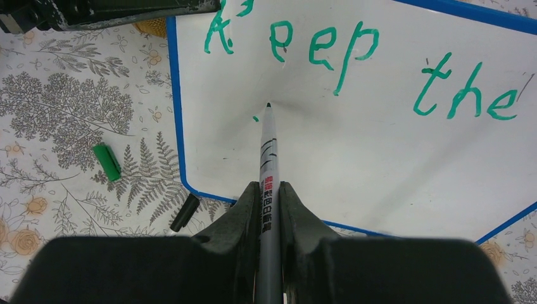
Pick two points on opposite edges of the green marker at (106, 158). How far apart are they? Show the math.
Actual size ≈ 4.2 cm
Edge pixels: (99, 144), (117, 179)
Size in pixels = √((117 - 99)² + (179 - 144)²) = 39 px
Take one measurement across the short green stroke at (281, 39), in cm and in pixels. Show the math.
Actual size ≈ 2.3 cm
Edge pixels: (280, 61), (282, 21)
Size in pixels = √((282 - 280)² + (61 - 21)²) = 40 px
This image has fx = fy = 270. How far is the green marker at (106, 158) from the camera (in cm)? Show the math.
Depth = focal length × actual size / size in pixels = 270 × 4.2 / 39 = 29.1 cm
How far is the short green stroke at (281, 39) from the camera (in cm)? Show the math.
Depth = focal length × actual size / size in pixels = 270 × 2.3 / 40 = 15.5 cm
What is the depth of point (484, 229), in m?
0.250
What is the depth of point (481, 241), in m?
0.263
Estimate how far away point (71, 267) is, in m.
0.031
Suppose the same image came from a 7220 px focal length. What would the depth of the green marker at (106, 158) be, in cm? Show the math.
Depth = focal length × actual size / size in pixels = 7220 × 4.2 / 39 = 777.5 cm
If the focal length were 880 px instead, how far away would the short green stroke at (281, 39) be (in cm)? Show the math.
Depth = focal length × actual size / size in pixels = 880 × 2.3 / 40 = 50.6 cm
